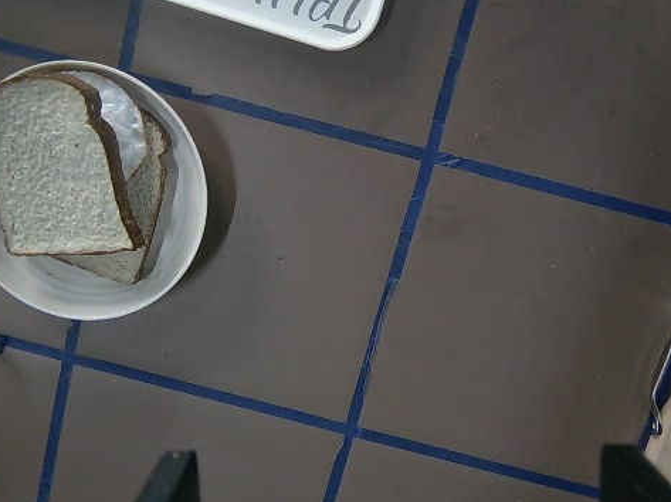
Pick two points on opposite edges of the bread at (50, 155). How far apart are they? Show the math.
Actual size: about 13.3 cm
Edge pixels: (29, 76), (77, 252)
Apparent size = sqrt((77 - 29)^2 + (252 - 76)^2) = 182 px
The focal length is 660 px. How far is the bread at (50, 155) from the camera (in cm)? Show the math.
Distance = focal length * actual size / apparent size = 660 * 13.3 / 182 = 48.2 cm
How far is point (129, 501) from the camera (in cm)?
58.0
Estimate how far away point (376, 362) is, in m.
0.544
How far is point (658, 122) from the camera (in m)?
0.496
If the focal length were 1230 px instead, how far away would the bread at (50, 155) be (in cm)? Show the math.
Distance = focal length * actual size / apparent size = 1230 * 13.3 / 182 = 89.9 cm
